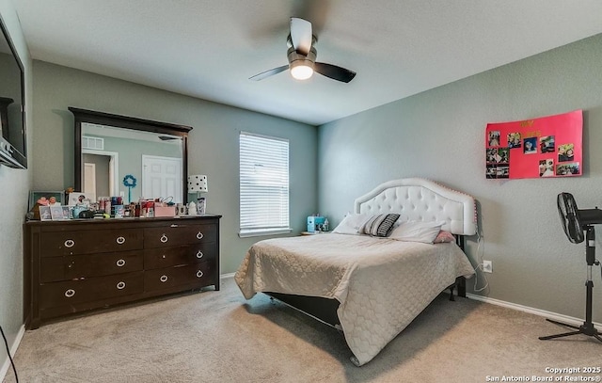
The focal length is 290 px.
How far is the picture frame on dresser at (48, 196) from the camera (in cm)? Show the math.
Edge pixels: (27, 200), (65, 200)
Actual size ≈ 37.0 cm
Size in the image = 65 - 27 = 38 px
Distance = focal length · actual size / size in the image = 290 · 37.0 / 38 = 282.4 cm
